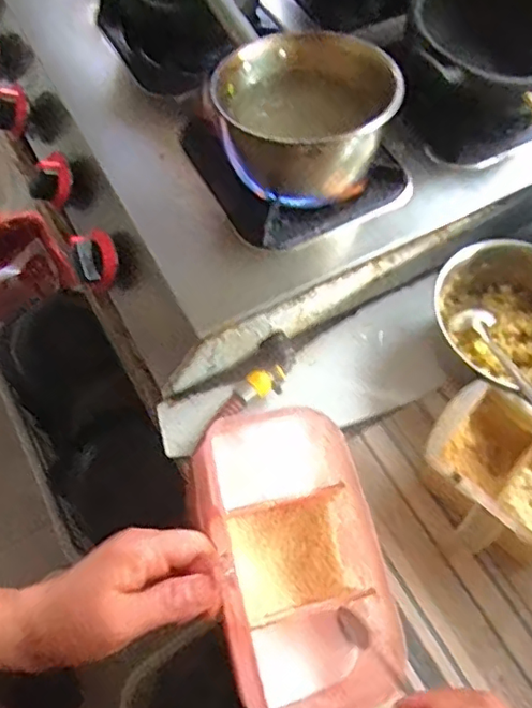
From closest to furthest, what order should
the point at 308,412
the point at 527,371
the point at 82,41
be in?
1. the point at 308,412
2. the point at 527,371
3. the point at 82,41

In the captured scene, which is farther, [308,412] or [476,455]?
[476,455]

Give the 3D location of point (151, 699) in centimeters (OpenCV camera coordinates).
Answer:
(-15.5, 46.6, 85.3)

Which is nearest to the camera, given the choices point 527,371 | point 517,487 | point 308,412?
point 308,412

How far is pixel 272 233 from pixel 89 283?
0.574 feet

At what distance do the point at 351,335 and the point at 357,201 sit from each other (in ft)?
0.473

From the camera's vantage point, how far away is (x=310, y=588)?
0.432m

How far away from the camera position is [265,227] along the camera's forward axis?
1.816 feet

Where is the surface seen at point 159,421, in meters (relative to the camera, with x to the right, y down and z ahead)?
(-0.104, 0.064, 0.596)

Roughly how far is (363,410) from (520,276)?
0.681 ft

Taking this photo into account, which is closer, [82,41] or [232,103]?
[232,103]

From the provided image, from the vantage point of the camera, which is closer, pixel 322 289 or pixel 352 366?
pixel 322 289

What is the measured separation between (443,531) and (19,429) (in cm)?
66.7

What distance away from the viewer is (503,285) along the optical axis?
2.069 feet

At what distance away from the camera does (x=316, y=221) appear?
0.563 m

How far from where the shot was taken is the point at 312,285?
54.2 centimetres

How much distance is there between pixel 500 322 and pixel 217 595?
1.282 ft

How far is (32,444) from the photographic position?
936mm

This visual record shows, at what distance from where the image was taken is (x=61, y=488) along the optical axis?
3.007ft

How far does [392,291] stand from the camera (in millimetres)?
654

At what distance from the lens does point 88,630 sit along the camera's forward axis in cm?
33.4

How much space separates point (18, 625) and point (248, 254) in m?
0.344

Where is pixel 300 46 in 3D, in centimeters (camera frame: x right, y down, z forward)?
(3.3, -28.9, 56.1)
